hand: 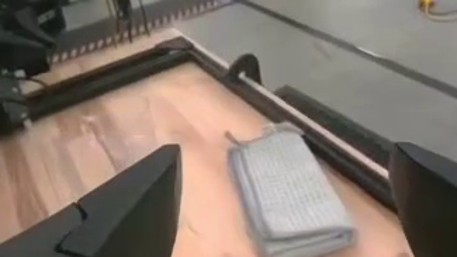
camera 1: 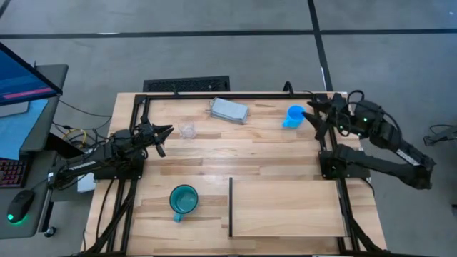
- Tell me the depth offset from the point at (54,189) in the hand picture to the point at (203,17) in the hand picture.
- 274.6 cm.
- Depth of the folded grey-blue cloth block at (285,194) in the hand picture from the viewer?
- The folded grey-blue cloth block at (285,194) in the hand picture sits about 52.7 cm away.
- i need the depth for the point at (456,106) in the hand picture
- Close to 203.8 cm.
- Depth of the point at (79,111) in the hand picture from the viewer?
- About 79.0 cm from the camera.
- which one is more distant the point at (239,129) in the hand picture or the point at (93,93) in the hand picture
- Looks like the point at (93,93) in the hand picture.
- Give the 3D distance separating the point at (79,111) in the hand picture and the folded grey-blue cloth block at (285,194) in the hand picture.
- Just about 42.7 cm.
